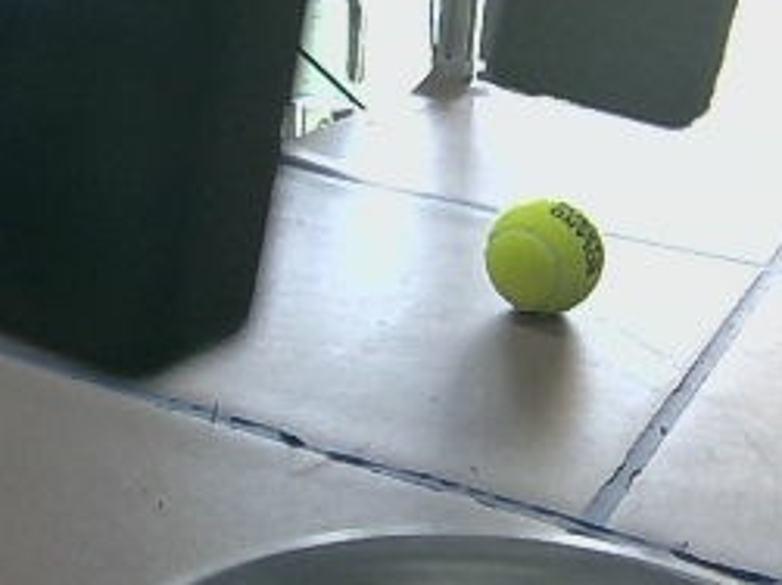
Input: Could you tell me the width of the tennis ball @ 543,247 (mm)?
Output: ~63 millimeters
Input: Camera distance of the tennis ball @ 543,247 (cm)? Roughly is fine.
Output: ~80 centimeters
